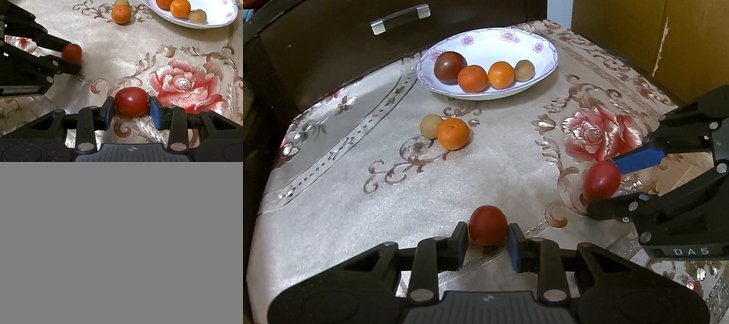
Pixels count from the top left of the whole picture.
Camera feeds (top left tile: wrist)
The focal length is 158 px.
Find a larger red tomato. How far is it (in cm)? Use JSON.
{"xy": [131, 101], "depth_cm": 12.9}
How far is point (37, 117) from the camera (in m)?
0.153
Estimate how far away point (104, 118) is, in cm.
9.3
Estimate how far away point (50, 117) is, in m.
0.076
